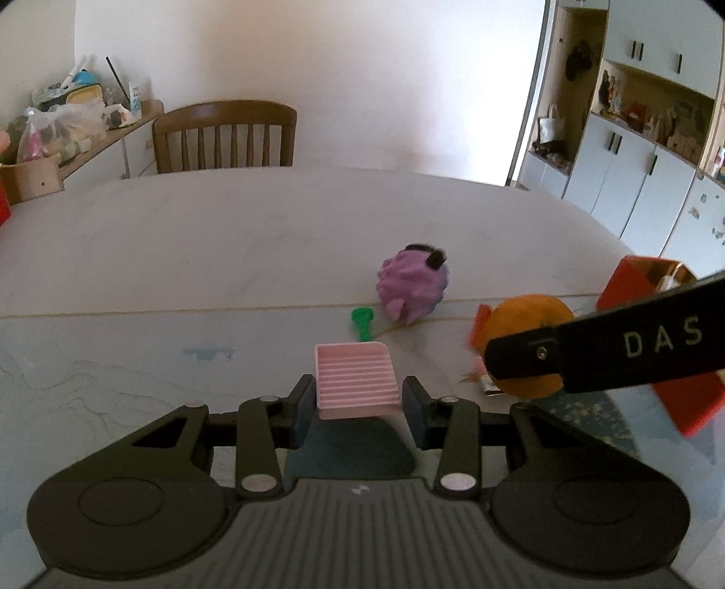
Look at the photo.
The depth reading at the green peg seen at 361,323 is 0.230 m.
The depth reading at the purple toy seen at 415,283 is 0.218 m.
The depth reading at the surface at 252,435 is 0.081 m.
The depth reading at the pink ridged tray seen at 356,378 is 0.161 m.
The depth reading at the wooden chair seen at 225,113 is 0.825 m.
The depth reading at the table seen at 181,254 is 0.281 m.
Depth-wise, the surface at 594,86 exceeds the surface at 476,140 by 0.524 m.
